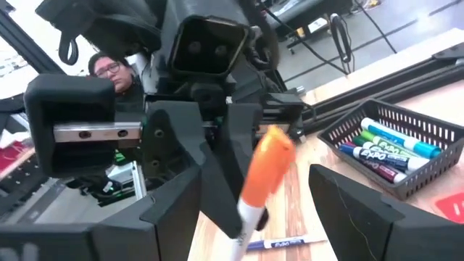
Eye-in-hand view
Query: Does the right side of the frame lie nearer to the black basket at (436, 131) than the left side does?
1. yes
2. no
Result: 1. yes
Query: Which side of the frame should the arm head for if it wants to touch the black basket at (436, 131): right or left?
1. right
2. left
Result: 1. right
